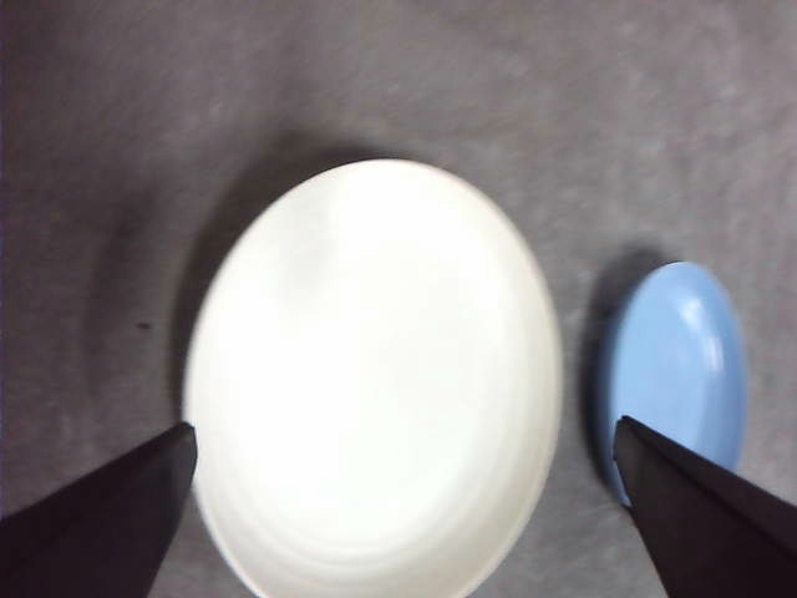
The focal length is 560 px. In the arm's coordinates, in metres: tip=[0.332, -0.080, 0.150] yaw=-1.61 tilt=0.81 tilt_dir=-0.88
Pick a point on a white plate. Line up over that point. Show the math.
White plate: pixel (371, 379)
Spot straight below the gripper: (223, 414)
Error right in the image ≈ 0.073 m
Error up in the image ≈ 0.013 m
Image right, in the arm's axes = (cos(yaw), sin(yaw)) = (cos(-1.61), sin(-1.61)) = (-0.039, -0.999)
Image up, in the arm's axes = (-sin(yaw), cos(yaw)) = (0.999, -0.039)
Move = error right × image right + error up × image up = 0.073 × (-0.039, -0.999) + 0.013 × (0.999, -0.039) = (0.010, -0.073) m
New position = tip + move = (0.332, -0.080) + (0.010, -0.073) = (0.342, -0.153) m
Distance to move = √(0.010² + (-0.073)²) = 0.074 m
Already lined up (within 0.02 m)? 0.074 ≥ 0.02, so no
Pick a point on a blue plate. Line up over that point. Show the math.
Blue plate: pixel (674, 373)
Spot straight below the gripper: (223, 414)
Error right in the image ≈ 0.351 m
Error up in the image ≈ 0.017 m
Image right, in the arm's axes = (cos(yaw), sin(yaw)) = (cos(-1.61), sin(-1.61)) = (-0.039, -0.999)
Image up, in the arm's axes = (-sin(yaw), cos(yaw)) = (0.999, -0.039)
Move = error right × image right + error up × image up = 0.351 × (-0.039, -0.999) + 0.017 × (0.999, -0.039) = (0.003, -0.351) m
New position = tip + move = (0.332, -0.080) + (0.003, -0.351) = (0.335, -0.431) m
Distance to move = √(0.003² + (-0.351)²) = 0.351 m
Already lined up (within 0.02 m)? 0.351 ≥ 0.02, so no
